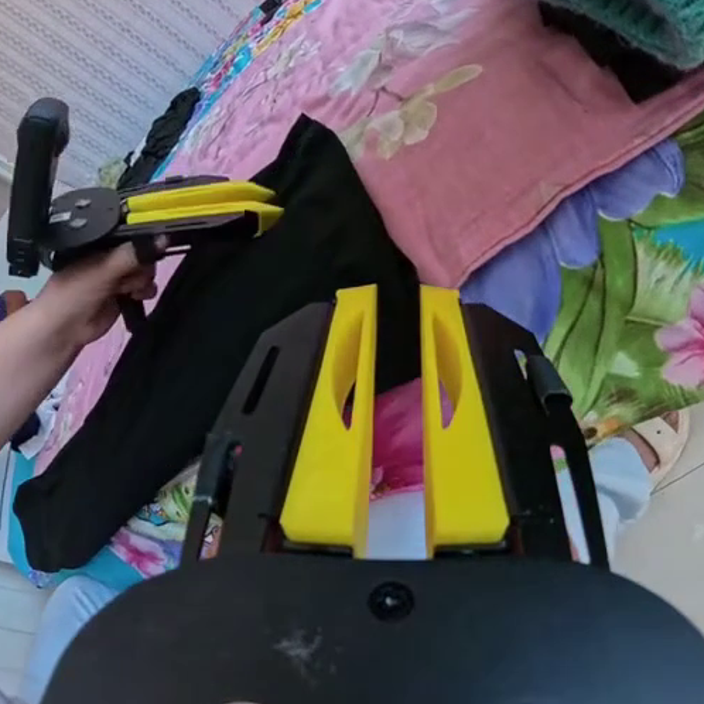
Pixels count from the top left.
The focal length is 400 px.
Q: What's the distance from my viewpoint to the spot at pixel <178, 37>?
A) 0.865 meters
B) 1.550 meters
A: B)
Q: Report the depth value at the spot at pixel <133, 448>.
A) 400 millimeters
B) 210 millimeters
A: A)
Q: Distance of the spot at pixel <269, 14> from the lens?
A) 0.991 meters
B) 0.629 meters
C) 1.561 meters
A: A)
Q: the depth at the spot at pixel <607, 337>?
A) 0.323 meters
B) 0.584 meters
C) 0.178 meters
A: C)
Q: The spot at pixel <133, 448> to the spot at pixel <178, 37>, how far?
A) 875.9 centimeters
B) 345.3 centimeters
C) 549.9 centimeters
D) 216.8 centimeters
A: D)
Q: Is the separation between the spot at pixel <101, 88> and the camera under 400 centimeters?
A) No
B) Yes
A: B)
